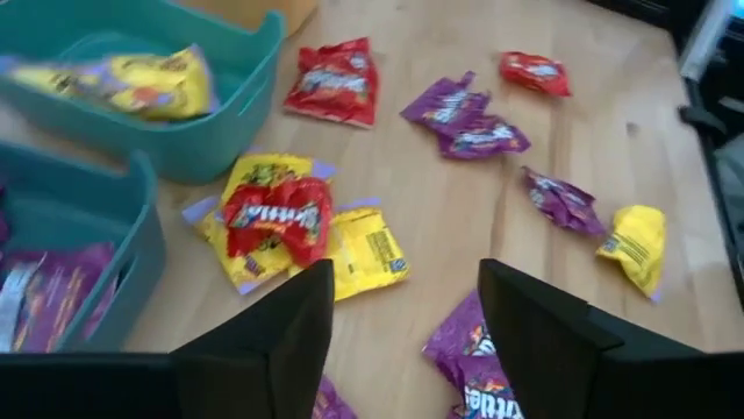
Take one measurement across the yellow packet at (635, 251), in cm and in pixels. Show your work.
True size: about 5.1 cm
Edges: (599, 248), (662, 254)
Apparent size = sqrt((662 - 599)^2 + (254 - 248)^2) = 63 px
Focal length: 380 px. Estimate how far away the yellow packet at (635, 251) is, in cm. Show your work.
Distance = focal length * true size / apparent size = 380 * 5.1 / 63 = 30.8 cm
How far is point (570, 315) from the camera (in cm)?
7.1
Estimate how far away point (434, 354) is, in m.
0.250
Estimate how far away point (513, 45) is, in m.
0.466
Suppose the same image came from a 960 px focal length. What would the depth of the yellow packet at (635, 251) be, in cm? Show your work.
Distance = focal length * true size / apparent size = 960 * 5.1 / 63 = 77.7 cm
